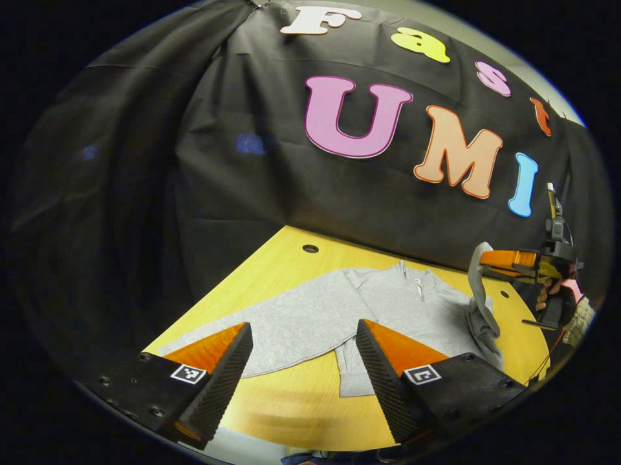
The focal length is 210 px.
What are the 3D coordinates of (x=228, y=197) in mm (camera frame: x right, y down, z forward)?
(-280, -135, 657)

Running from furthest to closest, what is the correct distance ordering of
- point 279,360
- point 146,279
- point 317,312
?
point 146,279
point 317,312
point 279,360

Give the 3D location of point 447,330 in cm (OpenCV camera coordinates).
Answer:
(30.5, 24.6, 33.4)

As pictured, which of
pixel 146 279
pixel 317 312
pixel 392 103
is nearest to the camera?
pixel 317 312

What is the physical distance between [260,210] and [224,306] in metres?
0.42

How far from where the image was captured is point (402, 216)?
0.62m

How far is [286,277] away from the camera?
46.5cm

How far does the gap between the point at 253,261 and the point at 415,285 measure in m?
0.45

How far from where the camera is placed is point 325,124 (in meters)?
0.55

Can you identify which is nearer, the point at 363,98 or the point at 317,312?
the point at 317,312

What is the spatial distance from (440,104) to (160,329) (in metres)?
1.39

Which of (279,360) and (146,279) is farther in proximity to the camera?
(146,279)

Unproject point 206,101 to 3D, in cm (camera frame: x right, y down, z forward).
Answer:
(-34.6, -50.5, 49.2)

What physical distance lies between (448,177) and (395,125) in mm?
244

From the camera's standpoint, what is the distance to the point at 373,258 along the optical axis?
2.064 feet

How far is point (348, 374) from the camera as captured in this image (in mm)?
241

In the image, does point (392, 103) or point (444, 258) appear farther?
point (444, 258)

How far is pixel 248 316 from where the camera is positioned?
325 mm

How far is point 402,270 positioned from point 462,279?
0.28 metres

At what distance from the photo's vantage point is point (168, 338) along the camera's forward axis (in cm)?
23.4

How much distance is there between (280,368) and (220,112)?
2.544ft

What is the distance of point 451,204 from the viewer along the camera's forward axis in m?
0.56

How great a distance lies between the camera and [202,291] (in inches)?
31.02
